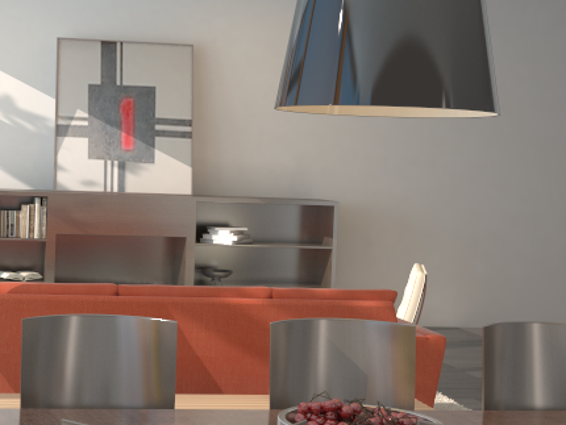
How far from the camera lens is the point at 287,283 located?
10.4 metres

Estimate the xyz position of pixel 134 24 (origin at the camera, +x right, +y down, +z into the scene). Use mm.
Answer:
(-1315, -1675, 10282)

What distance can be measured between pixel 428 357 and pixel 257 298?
93 cm

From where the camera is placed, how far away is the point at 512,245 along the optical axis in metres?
11.3

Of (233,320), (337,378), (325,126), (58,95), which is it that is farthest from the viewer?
(325,126)

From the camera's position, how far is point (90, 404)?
11.8 ft

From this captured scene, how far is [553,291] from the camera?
11446 mm

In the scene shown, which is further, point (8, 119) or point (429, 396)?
point (8, 119)

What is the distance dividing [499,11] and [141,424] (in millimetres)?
8614

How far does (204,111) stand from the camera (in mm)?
10484

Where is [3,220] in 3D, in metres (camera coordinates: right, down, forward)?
(-2.32, 0.07, 9.54)

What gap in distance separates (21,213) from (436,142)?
155 inches

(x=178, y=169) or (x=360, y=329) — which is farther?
(x=178, y=169)

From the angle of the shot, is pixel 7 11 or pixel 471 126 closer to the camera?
pixel 7 11

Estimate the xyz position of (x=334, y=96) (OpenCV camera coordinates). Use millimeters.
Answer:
(121, -274, 2779)

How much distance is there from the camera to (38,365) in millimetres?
3498

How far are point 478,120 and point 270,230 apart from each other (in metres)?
2.28

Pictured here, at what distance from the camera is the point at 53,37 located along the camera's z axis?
33.1 feet

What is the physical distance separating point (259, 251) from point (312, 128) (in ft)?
4.08

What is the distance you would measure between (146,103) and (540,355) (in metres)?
6.61

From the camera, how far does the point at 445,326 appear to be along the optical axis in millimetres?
11184

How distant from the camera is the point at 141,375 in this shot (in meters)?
3.60

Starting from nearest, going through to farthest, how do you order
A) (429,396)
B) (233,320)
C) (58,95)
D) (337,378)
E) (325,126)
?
(337,378) < (233,320) < (429,396) < (58,95) < (325,126)
